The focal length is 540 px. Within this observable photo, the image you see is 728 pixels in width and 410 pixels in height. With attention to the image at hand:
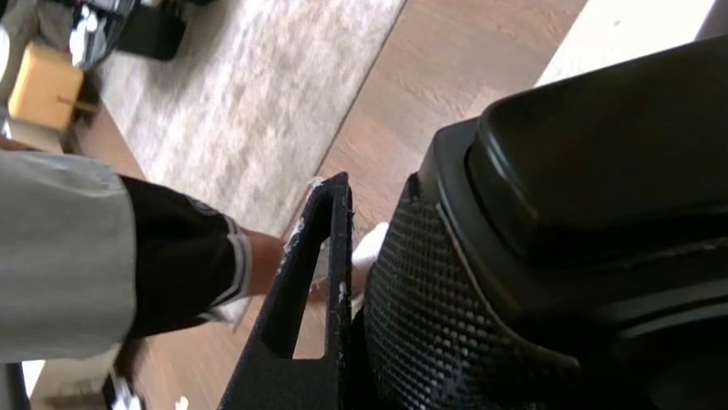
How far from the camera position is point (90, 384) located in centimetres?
255.7

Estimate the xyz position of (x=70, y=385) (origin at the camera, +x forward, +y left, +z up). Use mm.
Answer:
(2485, 1419, -869)

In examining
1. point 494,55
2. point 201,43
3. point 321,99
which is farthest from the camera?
point 201,43

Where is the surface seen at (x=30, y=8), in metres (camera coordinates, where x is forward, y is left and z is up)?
(3.111, 1.994, 1.172)

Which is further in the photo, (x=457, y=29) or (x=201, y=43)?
(x=201, y=43)

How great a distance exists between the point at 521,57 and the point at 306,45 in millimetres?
950

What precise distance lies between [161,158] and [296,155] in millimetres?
1158

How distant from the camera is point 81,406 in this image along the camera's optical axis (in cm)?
247.0

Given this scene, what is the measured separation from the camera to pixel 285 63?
2.121m

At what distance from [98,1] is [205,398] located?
1.866 metres

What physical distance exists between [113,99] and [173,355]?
6.172 ft

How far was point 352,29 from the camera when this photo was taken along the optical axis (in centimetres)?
187.2

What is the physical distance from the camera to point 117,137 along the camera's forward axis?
3268mm

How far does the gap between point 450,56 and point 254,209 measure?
1.002 meters

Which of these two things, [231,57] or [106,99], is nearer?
[231,57]

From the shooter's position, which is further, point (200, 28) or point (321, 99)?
point (200, 28)

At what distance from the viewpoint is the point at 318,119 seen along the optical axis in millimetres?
1927

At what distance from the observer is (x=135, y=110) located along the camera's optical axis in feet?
10.247

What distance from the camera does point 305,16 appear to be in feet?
6.800

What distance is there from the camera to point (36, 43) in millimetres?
3168

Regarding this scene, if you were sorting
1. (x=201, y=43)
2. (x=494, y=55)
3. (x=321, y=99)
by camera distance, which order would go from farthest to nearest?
(x=201, y=43) → (x=321, y=99) → (x=494, y=55)

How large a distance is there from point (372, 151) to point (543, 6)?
0.647 metres

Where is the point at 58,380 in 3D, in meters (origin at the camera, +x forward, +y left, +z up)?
(2.438, 1.447, -0.830)
